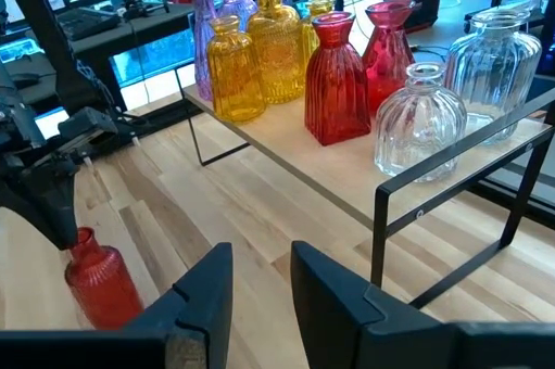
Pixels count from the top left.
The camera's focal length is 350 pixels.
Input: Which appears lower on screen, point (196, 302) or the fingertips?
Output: point (196, 302)
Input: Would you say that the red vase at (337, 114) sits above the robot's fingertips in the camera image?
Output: yes
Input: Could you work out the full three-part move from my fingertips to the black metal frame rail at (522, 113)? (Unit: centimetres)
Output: 21.6 right; 2.1 up; 18.0 forward
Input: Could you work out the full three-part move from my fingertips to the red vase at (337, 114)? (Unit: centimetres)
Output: 9.2 right; 1.1 up; 24.6 forward
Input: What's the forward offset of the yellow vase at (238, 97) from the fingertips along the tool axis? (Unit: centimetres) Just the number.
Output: 32.8
